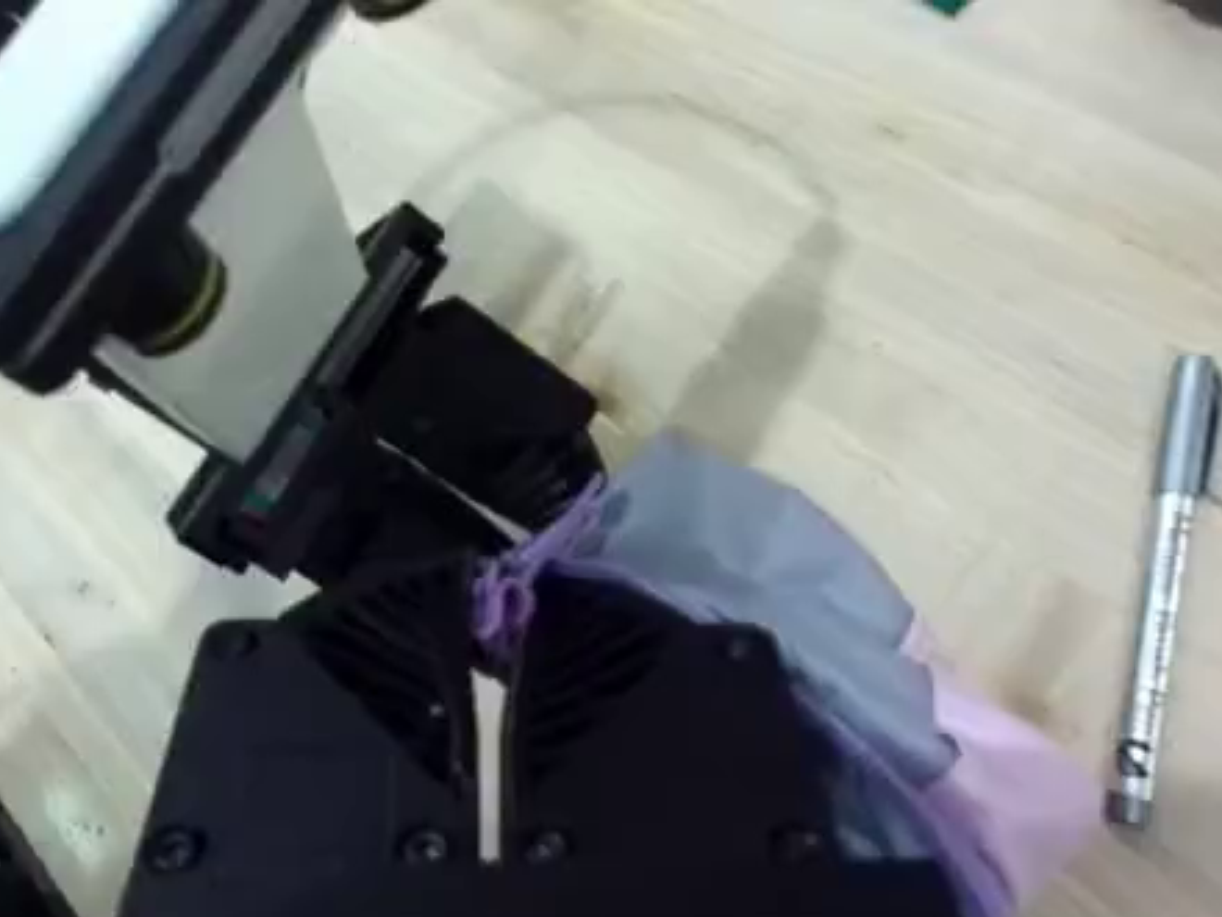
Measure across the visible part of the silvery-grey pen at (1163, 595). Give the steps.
Real span: about 14.2 cm
Endpoints: (1127, 825), (1201, 355)
Span in the image = sqrt((1201 - 1127)^2 + (825 - 355)^2) = 476 px
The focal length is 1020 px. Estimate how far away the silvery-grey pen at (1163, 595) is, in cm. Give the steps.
Depth = focal length * real span / span in the image = 1020 * 14.2 / 476 = 30.4 cm
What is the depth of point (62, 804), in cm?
42.7
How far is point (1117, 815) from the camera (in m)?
0.287
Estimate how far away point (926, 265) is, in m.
0.355
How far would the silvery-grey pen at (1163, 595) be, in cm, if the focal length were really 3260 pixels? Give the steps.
Depth = focal length * real span / span in the image = 3260 * 14.2 / 476 = 97.3 cm
